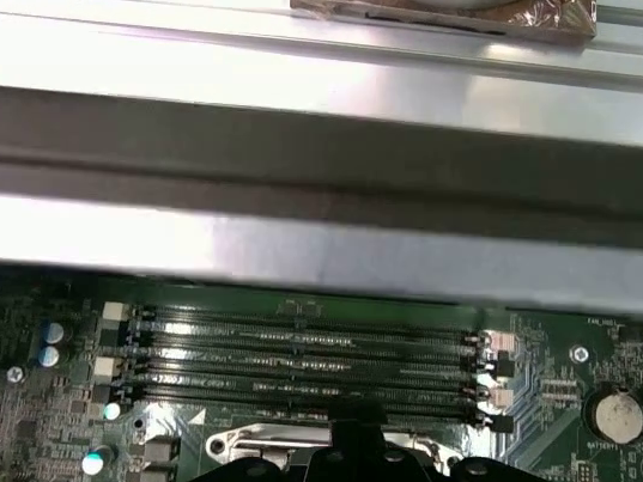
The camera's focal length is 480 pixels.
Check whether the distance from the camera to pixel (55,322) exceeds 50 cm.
no
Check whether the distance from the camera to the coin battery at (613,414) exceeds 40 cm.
no
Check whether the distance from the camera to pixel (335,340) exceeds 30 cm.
no
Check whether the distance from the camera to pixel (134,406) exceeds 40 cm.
no
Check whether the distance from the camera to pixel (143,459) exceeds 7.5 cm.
yes
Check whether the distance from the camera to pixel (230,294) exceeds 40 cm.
no
